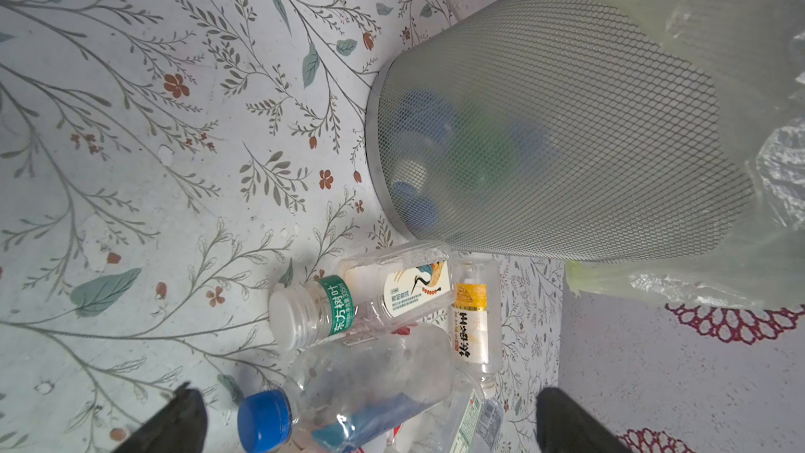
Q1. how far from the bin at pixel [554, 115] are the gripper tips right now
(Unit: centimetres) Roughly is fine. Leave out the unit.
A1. 21

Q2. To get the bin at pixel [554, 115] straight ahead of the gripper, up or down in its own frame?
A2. up

